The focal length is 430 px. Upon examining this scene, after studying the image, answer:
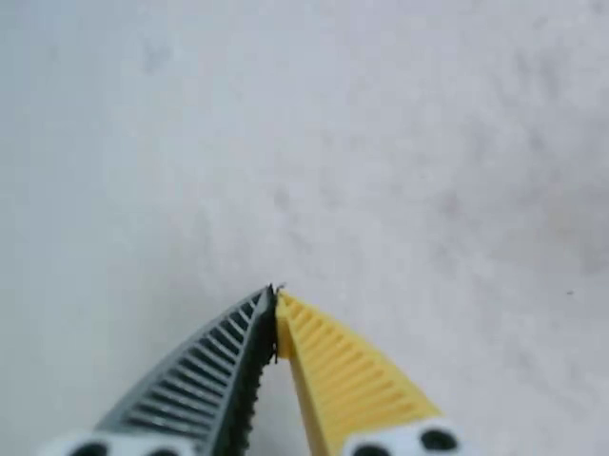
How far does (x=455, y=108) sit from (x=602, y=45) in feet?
0.22

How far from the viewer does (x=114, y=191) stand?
273 millimetres

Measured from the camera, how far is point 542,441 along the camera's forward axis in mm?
141

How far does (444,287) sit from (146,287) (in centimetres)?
15.4

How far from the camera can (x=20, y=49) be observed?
38.8 cm

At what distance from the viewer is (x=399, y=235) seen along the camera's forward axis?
7.53 inches

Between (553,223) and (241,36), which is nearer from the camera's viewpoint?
(553,223)

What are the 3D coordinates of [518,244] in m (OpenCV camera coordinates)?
(0.084, 0.006, 0.171)

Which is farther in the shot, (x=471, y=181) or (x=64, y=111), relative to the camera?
(x=64, y=111)

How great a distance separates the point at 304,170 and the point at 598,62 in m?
0.14

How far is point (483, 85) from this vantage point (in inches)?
8.02

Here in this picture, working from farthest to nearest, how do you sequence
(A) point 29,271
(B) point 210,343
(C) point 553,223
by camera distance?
(A) point 29,271 > (C) point 553,223 > (B) point 210,343

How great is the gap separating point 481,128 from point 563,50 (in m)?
0.05

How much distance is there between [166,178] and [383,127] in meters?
0.13

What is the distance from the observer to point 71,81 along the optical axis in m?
0.34

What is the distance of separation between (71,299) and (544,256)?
244 mm

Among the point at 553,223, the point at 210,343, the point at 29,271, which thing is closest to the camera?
the point at 210,343

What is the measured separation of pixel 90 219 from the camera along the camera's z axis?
270mm

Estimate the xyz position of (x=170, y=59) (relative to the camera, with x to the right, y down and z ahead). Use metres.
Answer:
(-0.096, -0.121, 0.306)

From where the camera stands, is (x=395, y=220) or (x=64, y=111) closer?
(x=395, y=220)

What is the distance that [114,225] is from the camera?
0.855 feet

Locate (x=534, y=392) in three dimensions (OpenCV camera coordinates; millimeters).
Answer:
(79, 57, 149)

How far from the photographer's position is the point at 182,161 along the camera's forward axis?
26.1 centimetres
